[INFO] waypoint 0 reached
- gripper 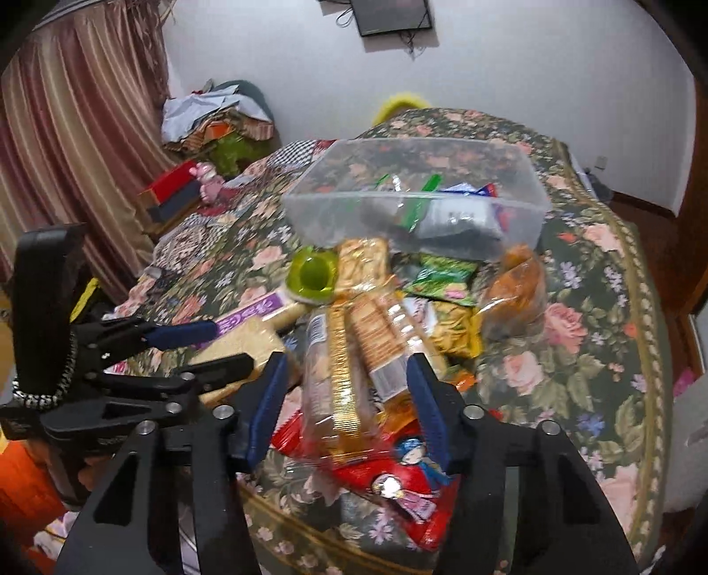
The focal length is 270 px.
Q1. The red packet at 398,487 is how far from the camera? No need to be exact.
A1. approximately 11 cm

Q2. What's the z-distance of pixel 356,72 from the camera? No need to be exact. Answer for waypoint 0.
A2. approximately 120 cm

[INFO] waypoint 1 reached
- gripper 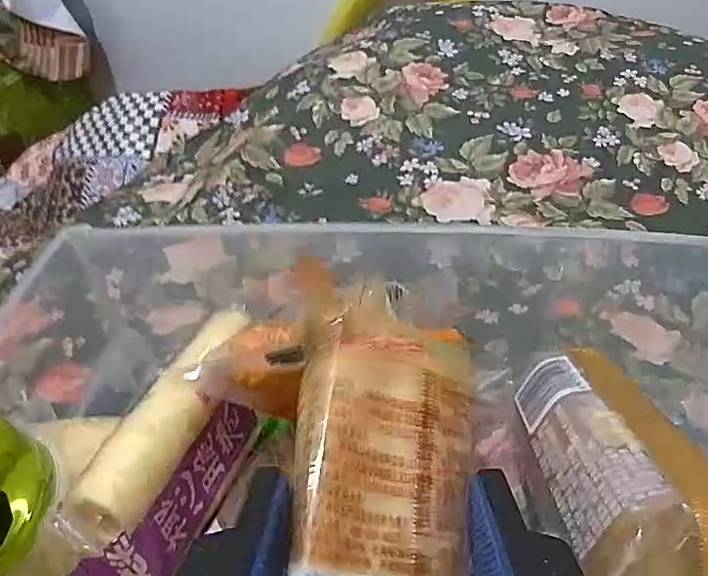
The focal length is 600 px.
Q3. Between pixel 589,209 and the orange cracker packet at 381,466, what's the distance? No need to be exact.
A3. approximately 33 cm

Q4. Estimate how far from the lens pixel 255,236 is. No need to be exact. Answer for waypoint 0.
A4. approximately 36 cm

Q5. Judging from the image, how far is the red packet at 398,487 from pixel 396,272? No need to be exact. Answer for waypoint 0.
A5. approximately 20 cm

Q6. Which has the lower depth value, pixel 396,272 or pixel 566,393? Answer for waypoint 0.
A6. pixel 566,393

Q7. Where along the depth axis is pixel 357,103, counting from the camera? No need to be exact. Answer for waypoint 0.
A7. approximately 135 cm

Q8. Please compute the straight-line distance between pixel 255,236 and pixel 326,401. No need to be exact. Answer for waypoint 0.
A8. approximately 29 cm

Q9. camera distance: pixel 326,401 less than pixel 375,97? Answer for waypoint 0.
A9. yes

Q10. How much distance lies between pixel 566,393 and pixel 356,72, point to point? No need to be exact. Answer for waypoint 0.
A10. approximately 171 cm

